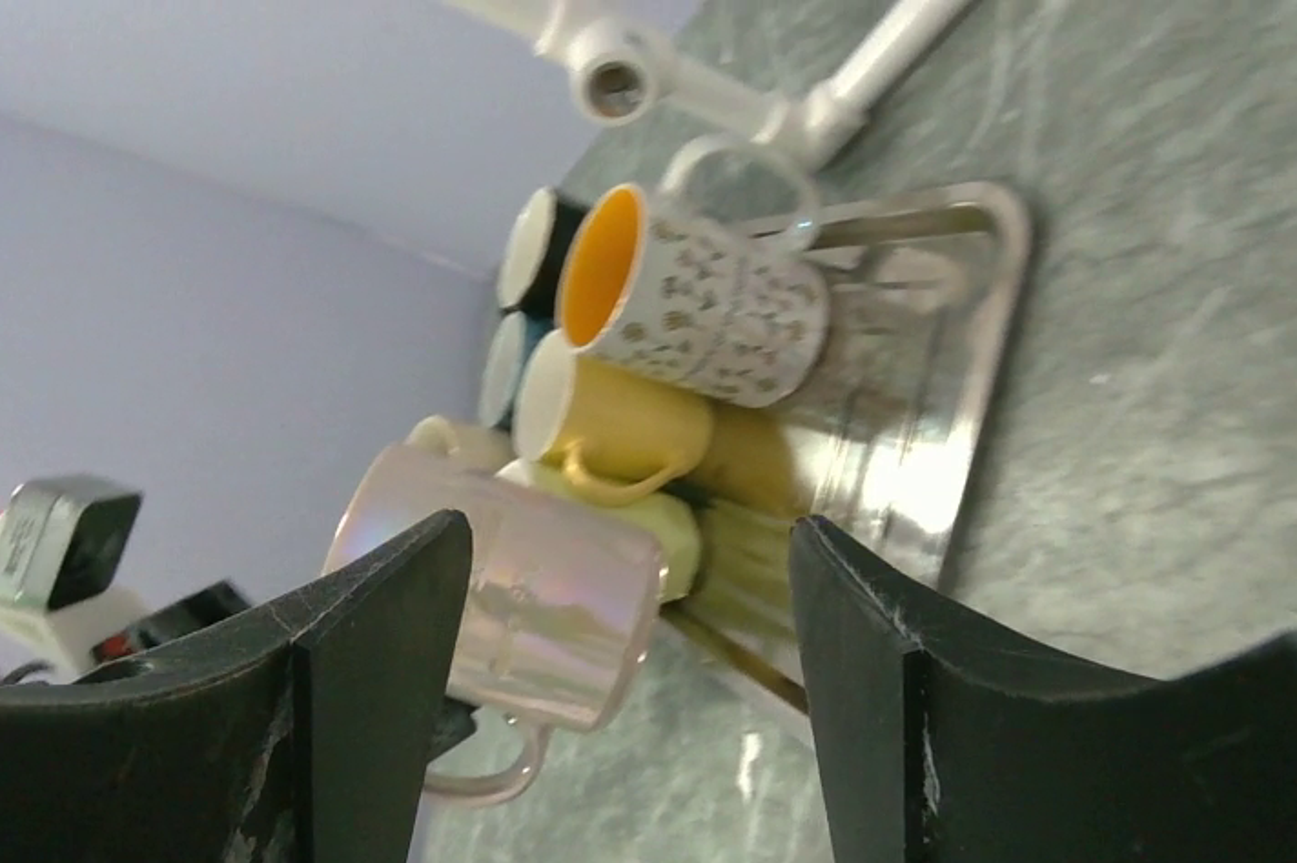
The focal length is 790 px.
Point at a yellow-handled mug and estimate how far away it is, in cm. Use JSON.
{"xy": [620, 428], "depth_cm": 45.1}
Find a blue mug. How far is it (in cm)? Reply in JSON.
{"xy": [518, 332], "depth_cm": 55.1}
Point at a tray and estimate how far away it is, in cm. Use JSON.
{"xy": [920, 253], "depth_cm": 37.4}
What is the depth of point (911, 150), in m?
0.398
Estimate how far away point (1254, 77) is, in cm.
26.3
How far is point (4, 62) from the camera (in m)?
0.733
